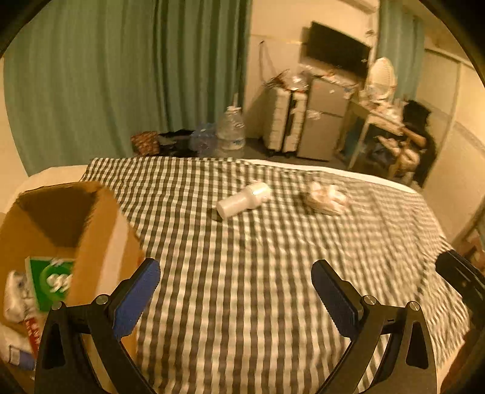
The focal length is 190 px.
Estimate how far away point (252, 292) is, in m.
0.238
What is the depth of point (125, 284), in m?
0.074
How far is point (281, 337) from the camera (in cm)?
19.1
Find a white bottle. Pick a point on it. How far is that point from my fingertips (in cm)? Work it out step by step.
Where the fingertips would meet: at (234, 256), depth ≈ 13.1 cm
White bottle: at (231, 137), depth ≈ 138.1 cm
Ahead = object depth - fingertip depth = 138.1 - 13.1 = 125.0 cm
Right of the fingertips ≈ -3.0 cm
Down from the fingertips ≈ -57.8 cm
Total distance = √(ahead² + right² + down²) = √(125.0² + (-3.0)² + (-57.8)²) = 137.7 cm
